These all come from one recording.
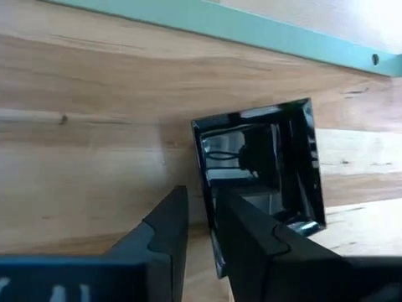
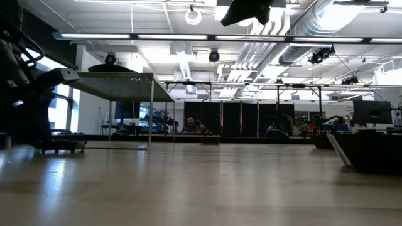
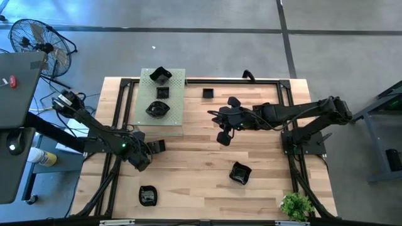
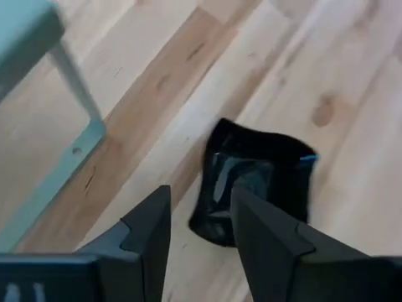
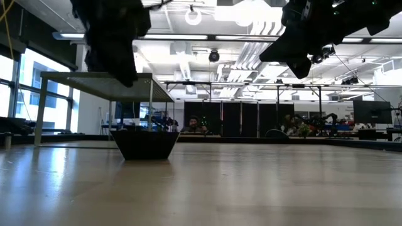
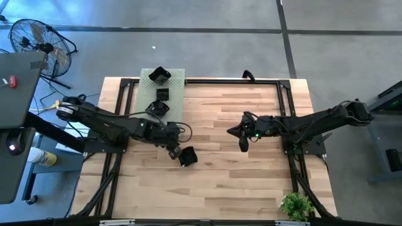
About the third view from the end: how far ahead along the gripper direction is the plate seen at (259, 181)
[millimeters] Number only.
108

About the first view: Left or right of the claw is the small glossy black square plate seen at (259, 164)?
right

